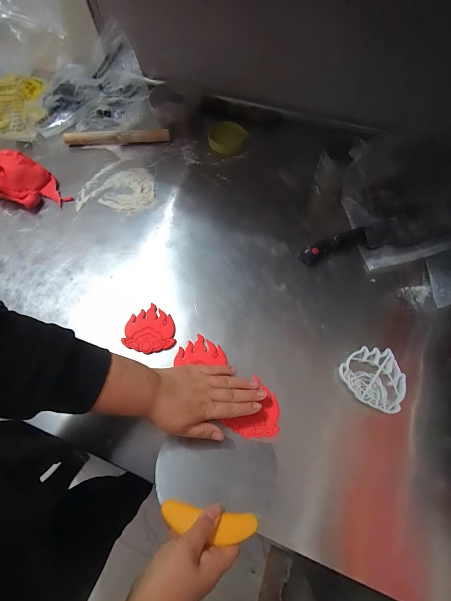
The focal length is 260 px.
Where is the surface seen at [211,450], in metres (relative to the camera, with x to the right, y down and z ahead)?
(-0.019, 0.209, 0.368)

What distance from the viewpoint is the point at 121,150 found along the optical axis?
2.048ft

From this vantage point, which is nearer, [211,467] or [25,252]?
[211,467]

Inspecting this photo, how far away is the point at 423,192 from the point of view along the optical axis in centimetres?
50.7

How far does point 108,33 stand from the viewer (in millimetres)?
629

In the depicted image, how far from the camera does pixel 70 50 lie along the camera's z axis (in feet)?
2.148

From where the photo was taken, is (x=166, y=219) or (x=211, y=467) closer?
(x=211, y=467)

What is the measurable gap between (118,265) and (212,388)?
0.968 feet

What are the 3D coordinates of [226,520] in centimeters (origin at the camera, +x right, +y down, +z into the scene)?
(0.1, 26.1, 31.4)

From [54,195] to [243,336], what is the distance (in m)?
0.495

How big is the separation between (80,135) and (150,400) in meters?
0.625

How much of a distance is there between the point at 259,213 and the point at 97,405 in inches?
17.34

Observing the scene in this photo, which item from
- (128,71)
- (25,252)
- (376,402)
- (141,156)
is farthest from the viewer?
(128,71)

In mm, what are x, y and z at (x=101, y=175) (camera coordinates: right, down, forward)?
(-273, -277, 585)

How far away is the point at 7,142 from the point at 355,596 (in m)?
1.542

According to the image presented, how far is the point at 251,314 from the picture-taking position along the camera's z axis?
18.09 inches

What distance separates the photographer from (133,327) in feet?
1.432

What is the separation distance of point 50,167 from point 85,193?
134mm

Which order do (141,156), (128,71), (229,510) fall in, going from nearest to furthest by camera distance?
(229,510) → (141,156) → (128,71)

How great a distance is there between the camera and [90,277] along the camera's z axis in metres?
0.486

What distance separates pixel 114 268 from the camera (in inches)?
19.52

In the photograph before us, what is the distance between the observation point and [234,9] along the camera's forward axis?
1.986 feet

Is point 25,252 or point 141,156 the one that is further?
point 141,156
